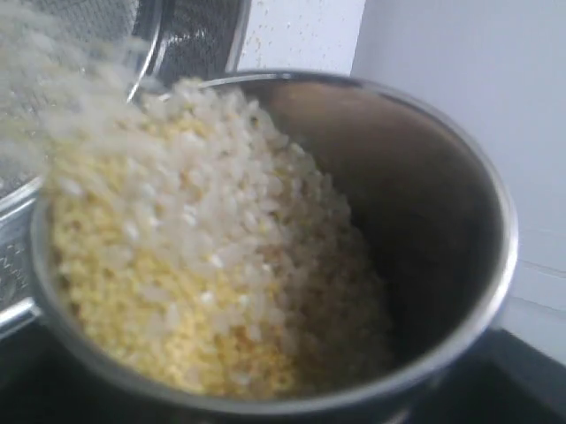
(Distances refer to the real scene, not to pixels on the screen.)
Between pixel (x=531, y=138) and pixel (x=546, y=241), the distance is 17.3 cm.
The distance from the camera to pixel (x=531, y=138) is 70.4 cm.
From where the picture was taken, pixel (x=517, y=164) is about 72.2 cm away.
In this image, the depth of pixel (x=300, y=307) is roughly 9.7 cm.
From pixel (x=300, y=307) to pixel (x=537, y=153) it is 73.6 cm.
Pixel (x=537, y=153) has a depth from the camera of 70.5 cm.
